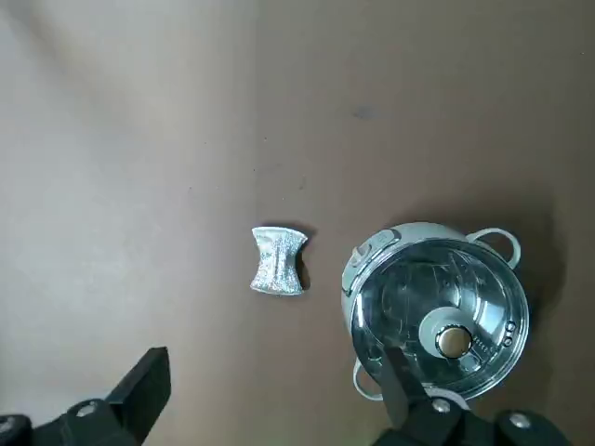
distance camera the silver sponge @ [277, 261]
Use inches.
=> roughly 24.0 inches
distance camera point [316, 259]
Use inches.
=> roughly 24.4 inches
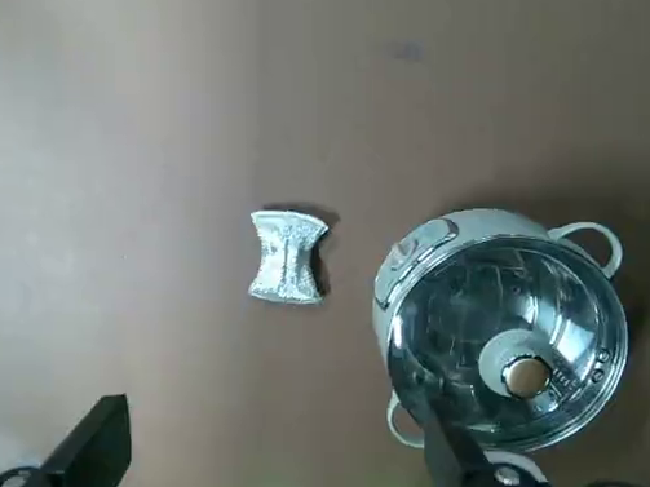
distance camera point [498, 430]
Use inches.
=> roughly 21.7 inches
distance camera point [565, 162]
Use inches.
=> roughly 23.4 inches
